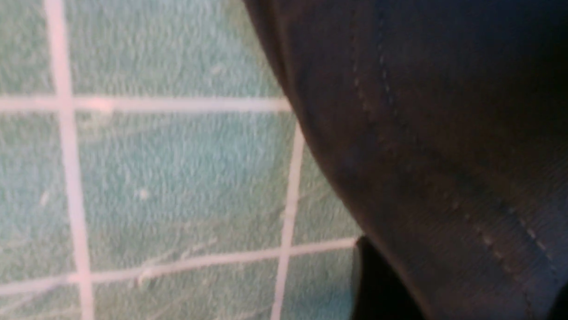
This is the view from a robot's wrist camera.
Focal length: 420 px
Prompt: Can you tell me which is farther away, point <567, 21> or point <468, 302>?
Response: point <567, 21>

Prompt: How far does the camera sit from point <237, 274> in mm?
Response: ~109 mm

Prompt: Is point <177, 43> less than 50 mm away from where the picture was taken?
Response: nope

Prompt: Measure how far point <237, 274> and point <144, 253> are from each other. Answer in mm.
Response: ~25 mm

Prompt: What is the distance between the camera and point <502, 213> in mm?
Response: ~71 mm

